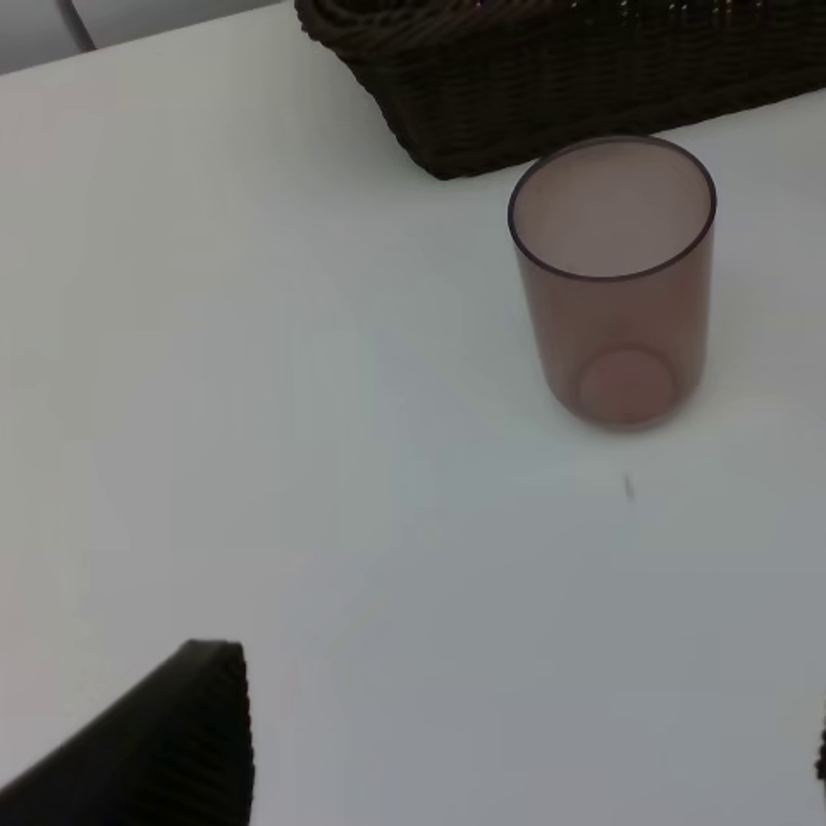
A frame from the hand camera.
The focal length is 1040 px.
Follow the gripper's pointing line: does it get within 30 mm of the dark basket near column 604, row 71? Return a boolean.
False
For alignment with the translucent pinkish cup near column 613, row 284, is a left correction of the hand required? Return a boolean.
False
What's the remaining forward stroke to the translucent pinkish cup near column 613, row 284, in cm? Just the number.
21.3
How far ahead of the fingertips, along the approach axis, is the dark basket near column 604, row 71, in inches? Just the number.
14.9
